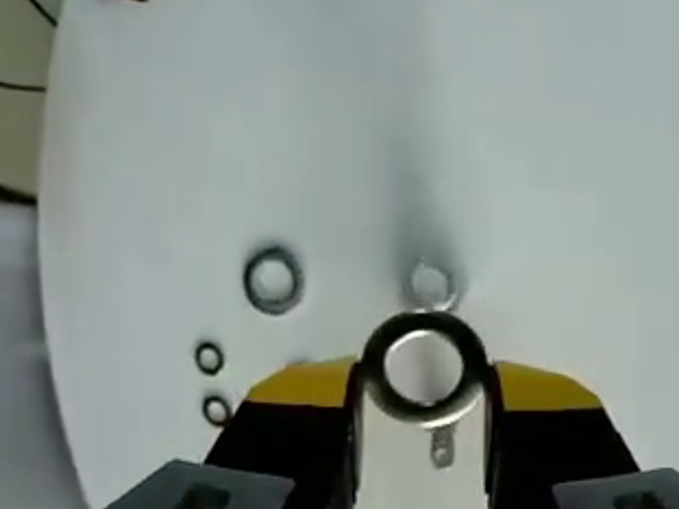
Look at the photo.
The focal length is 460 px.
Looking at this photo, is point (473, 353) or point (466, 292) farther from where the picture was taken?
point (466, 292)
Point (318, 294) is how far from the camera? (Unit: millimetres) Number only.
235
Not the pixel distance, the real one: how far is point (310, 225) from point (466, 292)? (Unit: millimetres) Number only.
86
How long would a straight line from point (79, 288) to point (318, 294) be? (Unit: millimetres) Number only.
164
Camera-to-point (79, 288) range? (Unit: millimetres) Number only.
271
From where this photo was taken, how far away is point (107, 251)? (Unit: millimetres) Number only.
268
